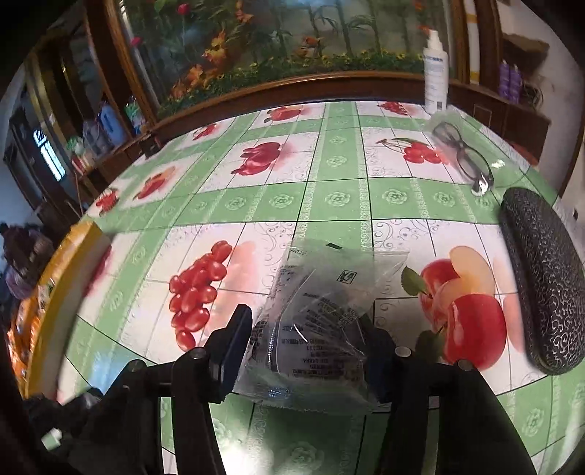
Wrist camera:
From the camera, how far is the point at [463, 196]? Approximately 16.8cm
Work out how far the point at [146, 102] is from the camera's viewpoint. Approximately 91.9cm
So how far away from us is the point at [367, 280] in this picture? Approximately 12.8cm
Depth check: which is nearer the camera, the point at [442, 224] or the point at [404, 131]? The point at [442, 224]
Is the point at [419, 198] nearer the camera than the point at [311, 78], or is it the reverse? The point at [419, 198]
Give me the direct distance from the point at [442, 224] to the point at [367, 280]. Approximately 8.7cm
